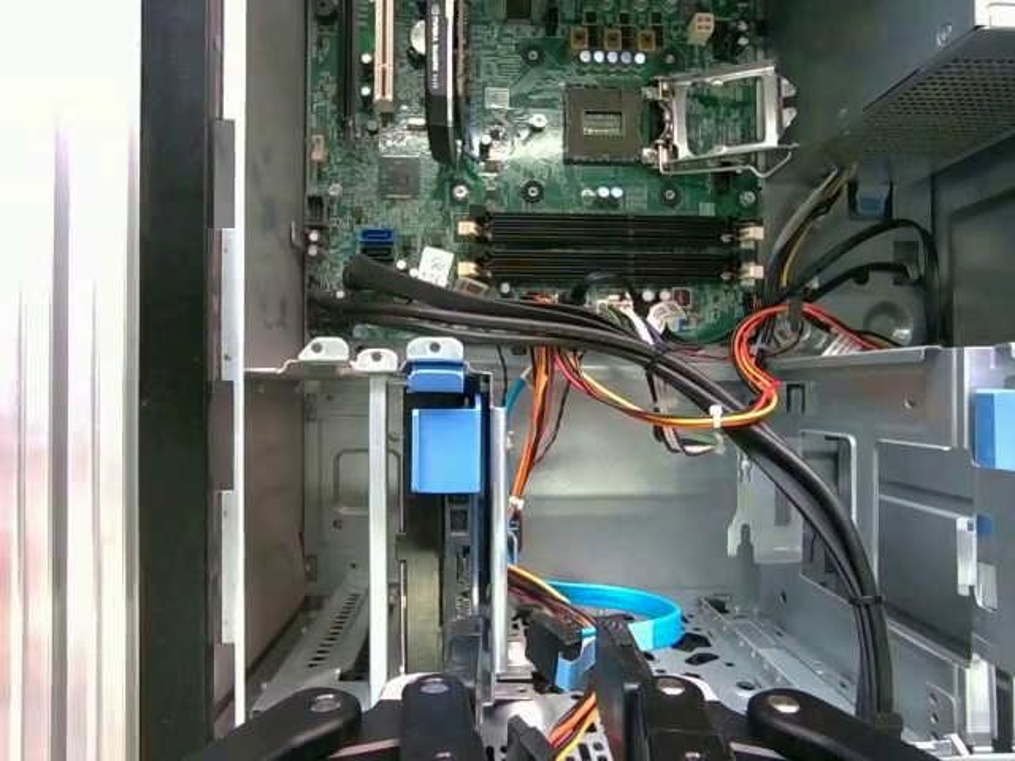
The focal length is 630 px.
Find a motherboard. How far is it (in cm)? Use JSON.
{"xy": [481, 130], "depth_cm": 33.5}
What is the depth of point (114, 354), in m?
0.340
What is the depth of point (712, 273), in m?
0.336
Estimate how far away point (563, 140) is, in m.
0.336
